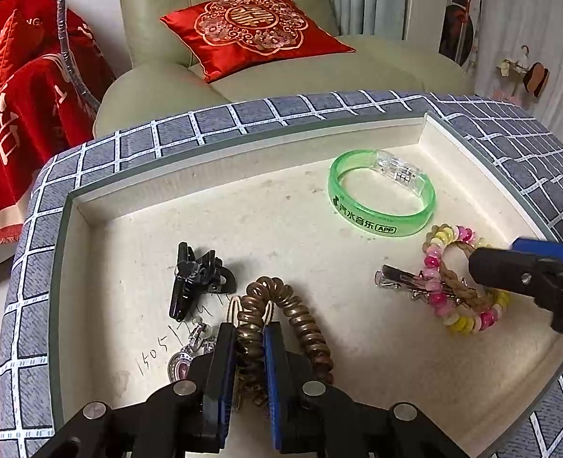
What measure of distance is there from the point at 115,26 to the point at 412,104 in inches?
52.15

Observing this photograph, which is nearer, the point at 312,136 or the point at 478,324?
the point at 478,324

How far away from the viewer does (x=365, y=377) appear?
0.117 metres

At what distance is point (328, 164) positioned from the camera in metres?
0.214

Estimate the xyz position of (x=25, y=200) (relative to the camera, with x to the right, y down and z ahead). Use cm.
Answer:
(-58.5, -8.4, 49.0)

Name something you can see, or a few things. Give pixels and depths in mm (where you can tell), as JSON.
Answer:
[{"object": "green bangle", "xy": [382, 197]}, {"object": "silver hair clip", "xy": [396, 278], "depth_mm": 138}, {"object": "small pendant", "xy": [184, 357]}, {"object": "brown spiral hair tie", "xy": [296, 316]}, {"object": "cream tray", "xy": [296, 211], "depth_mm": 182}, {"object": "red cushion", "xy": [253, 30], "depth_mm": 634}]

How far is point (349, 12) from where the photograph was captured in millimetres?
944

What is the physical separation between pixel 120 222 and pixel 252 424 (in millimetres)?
150

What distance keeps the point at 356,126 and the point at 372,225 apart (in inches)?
3.36

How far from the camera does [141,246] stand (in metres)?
0.164

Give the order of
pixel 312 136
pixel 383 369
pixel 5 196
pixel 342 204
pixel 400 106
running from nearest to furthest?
pixel 383 369 < pixel 342 204 < pixel 312 136 < pixel 400 106 < pixel 5 196

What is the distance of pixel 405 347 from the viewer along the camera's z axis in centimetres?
12.7

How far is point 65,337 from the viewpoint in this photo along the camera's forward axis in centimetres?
10.2

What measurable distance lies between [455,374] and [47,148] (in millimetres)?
760

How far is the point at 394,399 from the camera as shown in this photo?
110 mm

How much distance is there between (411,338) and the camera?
129 millimetres

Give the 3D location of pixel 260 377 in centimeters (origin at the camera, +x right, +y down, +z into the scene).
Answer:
(-0.7, 5.8, 10.6)

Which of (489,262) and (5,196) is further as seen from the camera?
(5,196)
